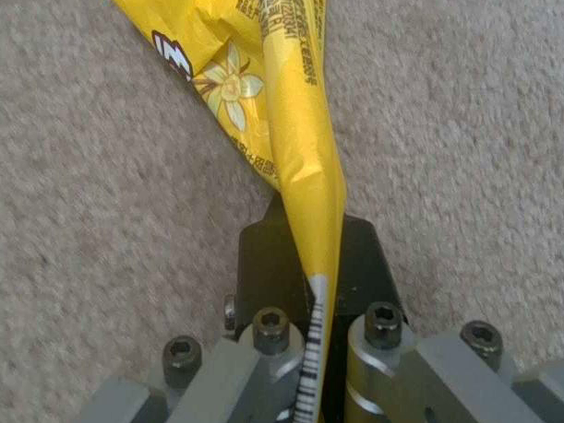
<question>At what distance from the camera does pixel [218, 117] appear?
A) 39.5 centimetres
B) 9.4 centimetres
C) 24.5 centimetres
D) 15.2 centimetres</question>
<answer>D</answer>
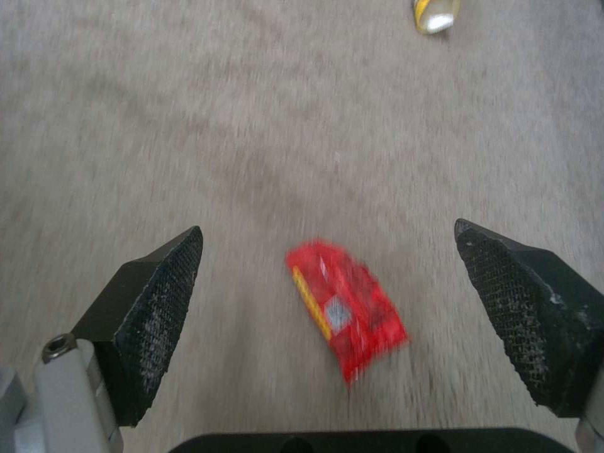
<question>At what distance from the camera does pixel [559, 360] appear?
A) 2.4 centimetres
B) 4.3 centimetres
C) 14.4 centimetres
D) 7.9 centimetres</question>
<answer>D</answer>
